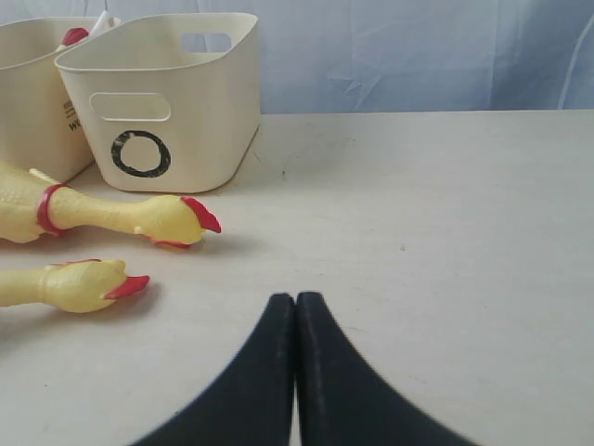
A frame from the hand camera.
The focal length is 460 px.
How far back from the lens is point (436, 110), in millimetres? The camera is 785 millimetres from point (436, 110).
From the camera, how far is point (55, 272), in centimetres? Its depth is about 35.1 centimetres.
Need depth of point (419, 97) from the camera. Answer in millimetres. The camera is 779 millimetres from point (419, 97).
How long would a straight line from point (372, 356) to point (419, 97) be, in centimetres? Approximately 56.4 centimetres.
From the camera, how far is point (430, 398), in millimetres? Its depth is about 292 millimetres.
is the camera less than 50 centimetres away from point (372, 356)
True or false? True.
